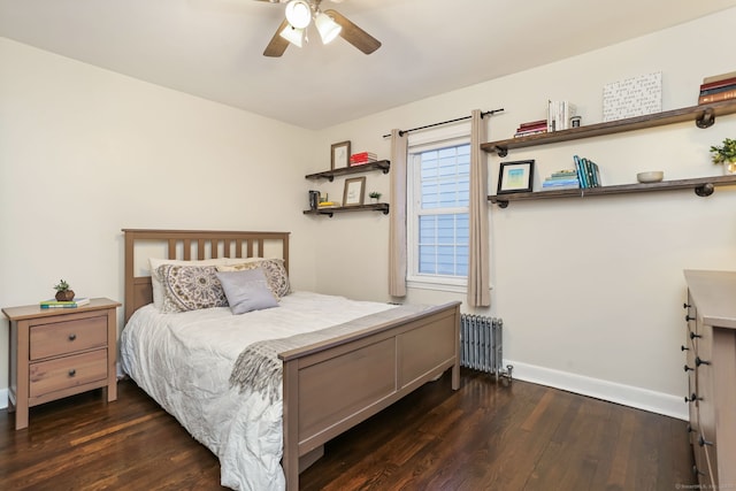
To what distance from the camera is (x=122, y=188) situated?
2986 millimetres

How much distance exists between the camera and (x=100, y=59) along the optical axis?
8.93ft

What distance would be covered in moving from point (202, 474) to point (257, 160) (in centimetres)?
303

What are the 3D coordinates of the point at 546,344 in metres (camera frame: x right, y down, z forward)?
(1.41, 0.78, 2.83)

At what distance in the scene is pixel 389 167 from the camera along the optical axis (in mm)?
3748

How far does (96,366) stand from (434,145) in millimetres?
3258

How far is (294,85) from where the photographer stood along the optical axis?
3.18 meters

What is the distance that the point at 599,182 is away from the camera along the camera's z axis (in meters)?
2.56

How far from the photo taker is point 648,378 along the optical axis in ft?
7.95

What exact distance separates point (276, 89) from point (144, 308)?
2179 millimetres

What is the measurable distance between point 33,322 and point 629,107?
4.09 meters

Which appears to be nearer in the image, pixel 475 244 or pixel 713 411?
pixel 713 411

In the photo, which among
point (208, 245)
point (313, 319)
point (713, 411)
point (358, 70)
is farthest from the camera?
point (208, 245)

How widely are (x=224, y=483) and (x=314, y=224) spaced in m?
3.21

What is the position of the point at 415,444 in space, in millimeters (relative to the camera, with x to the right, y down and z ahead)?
(270, 1124, 2027)

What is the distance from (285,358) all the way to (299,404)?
0.82ft

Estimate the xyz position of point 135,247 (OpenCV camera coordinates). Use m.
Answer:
(-1.97, 0.02, 3.04)

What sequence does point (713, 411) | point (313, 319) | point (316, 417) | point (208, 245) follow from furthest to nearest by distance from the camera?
point (208, 245) > point (313, 319) > point (316, 417) > point (713, 411)

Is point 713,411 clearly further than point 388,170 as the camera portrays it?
No

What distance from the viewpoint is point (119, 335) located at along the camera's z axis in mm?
2951

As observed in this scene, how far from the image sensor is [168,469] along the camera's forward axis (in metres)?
1.79

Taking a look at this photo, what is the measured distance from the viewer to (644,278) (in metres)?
2.44

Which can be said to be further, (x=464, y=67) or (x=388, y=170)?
(x=388, y=170)
